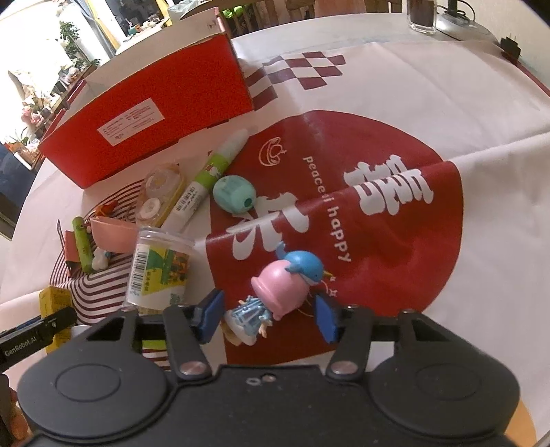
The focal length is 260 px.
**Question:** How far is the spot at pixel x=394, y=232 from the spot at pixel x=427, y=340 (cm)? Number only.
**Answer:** 11

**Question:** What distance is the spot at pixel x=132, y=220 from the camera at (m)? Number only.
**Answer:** 0.24

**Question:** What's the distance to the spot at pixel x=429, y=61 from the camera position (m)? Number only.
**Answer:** 0.26

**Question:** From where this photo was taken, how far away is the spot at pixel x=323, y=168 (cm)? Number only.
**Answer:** 21

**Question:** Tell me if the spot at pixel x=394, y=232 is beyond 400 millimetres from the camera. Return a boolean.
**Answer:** false

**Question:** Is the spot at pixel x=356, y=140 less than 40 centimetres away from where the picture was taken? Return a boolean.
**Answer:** true

